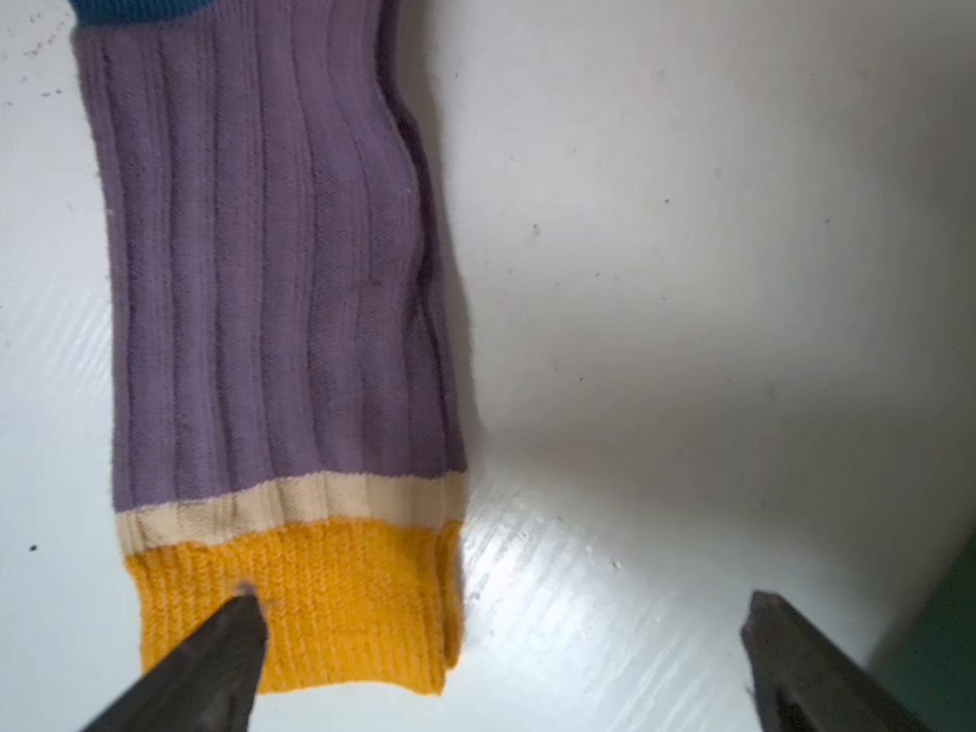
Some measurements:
The left-right offset of the sock seen at 289,443 with respect to the end effector is 53 millimetres left.
To bring the jaws onto the sock seen at 289,443 vertically in the wrist view, the gripper should travel 2 millimetres up.
The fingertips would come level with the sock seen at 289,443 after a forward move of 46 millimetres.
